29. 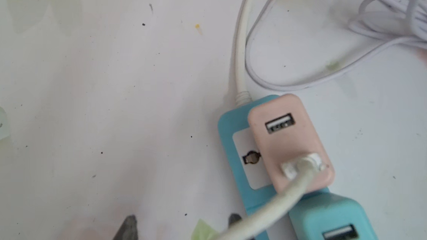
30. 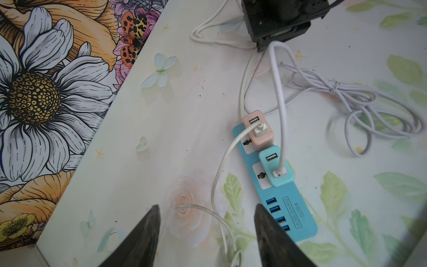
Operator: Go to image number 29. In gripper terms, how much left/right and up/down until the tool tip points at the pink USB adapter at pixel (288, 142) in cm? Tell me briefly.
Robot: Roughly 4.8 centimetres right and 1.2 centimetres up.
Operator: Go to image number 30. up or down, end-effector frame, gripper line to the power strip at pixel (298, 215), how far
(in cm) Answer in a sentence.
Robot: Go 8.4 centimetres down.
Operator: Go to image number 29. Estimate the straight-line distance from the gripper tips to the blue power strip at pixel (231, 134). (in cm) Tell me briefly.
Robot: 8.1 centimetres away.
